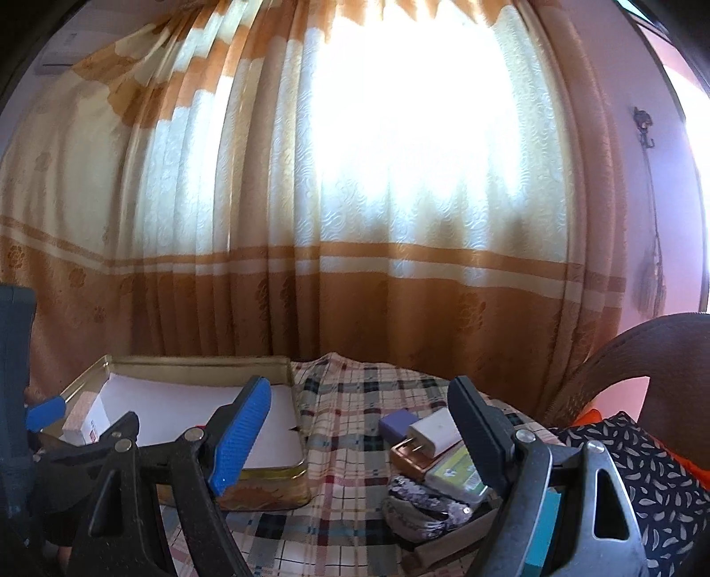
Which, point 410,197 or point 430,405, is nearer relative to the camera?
point 430,405

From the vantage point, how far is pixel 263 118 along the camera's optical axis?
0.556 meters

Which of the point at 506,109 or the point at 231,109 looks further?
the point at 231,109

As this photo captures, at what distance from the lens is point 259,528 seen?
0.142m

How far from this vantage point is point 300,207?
58.4cm

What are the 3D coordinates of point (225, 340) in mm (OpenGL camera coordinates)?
(-397, -102, -744)

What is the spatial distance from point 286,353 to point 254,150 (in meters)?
0.534

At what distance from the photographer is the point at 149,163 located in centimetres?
84.7

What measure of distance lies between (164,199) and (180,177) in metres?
0.169

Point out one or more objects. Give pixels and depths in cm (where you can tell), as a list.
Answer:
- purple box (396, 421): 26.4 cm
- dark patterned cushion (643, 465)
- white power adapter (435, 433): 21.5 cm
- grey glittery pouch (422, 501): 15.1 cm
- copper-coloured box (410, 457): 21.4 cm
- green case (457, 472): 17.7 cm

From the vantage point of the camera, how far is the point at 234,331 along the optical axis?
2.378 feet

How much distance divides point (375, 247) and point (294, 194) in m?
0.226

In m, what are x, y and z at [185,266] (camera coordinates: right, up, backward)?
(-0.591, 0.135, -0.793)

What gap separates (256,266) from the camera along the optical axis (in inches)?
25.07

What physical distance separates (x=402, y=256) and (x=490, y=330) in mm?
223

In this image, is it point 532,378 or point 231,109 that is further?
point 231,109

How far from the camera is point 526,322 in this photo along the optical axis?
0.470 metres

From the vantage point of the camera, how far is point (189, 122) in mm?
691
